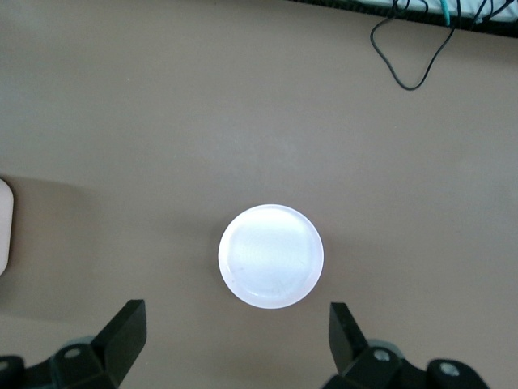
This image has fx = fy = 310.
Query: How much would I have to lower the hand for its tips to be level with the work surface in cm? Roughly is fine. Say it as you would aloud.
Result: Forty centimetres
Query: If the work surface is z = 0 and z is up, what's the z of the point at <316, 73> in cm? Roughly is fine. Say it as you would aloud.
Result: Zero centimetres
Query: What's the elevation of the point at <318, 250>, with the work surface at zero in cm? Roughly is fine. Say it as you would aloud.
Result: Two centimetres
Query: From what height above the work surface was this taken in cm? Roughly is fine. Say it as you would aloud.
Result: Fifty-six centimetres
